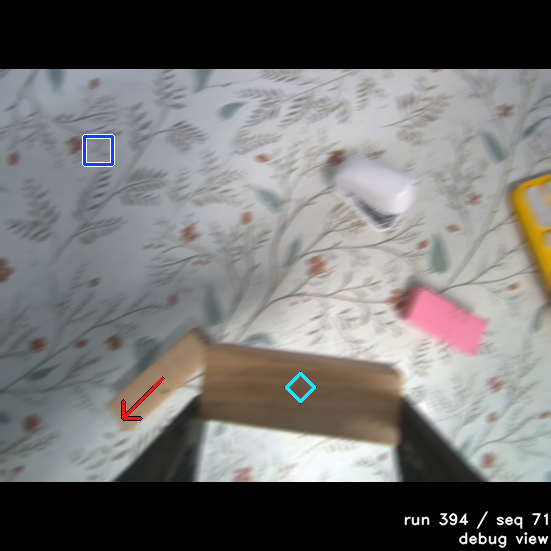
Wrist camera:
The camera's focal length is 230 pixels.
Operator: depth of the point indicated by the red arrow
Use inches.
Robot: 6.8 inches
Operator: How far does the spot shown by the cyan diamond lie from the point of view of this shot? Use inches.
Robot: 3.3 inches
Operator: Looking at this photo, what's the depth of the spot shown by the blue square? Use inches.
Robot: 8.1 inches
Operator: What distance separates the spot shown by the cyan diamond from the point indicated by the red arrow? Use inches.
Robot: 6.1 inches
